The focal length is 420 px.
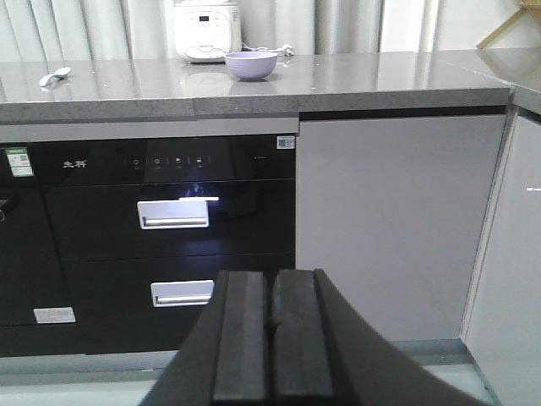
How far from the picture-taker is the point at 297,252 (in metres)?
1.08

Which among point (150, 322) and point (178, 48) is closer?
point (150, 322)

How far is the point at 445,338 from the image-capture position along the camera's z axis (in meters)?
1.22

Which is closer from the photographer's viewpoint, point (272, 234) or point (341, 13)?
point (272, 234)

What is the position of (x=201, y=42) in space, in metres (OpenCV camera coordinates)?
(-0.210, -0.449, 1.276)

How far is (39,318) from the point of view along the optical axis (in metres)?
1.13

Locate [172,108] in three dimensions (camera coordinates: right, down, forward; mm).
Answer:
(-210, -176, 900)

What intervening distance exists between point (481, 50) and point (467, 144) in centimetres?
67.5

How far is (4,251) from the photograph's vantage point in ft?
3.43

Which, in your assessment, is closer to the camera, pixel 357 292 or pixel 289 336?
pixel 289 336

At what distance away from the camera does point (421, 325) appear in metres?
1.20

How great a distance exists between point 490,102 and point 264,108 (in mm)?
495

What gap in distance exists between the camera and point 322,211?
1032 millimetres

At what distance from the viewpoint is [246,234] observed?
3.460ft

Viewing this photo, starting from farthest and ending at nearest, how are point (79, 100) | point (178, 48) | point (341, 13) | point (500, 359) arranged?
point (341, 13) > point (178, 48) > point (500, 359) > point (79, 100)

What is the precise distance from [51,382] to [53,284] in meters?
0.34

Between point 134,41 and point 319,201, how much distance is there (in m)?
0.90

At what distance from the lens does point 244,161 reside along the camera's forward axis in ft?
3.19

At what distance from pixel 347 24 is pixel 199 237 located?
3.060 ft

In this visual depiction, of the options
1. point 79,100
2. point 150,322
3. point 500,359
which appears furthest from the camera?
point 150,322

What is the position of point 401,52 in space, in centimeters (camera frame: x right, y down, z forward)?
(44.7, -47.0, 143.7)

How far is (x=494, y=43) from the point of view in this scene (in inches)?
58.57

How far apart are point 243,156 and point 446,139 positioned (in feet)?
1.52
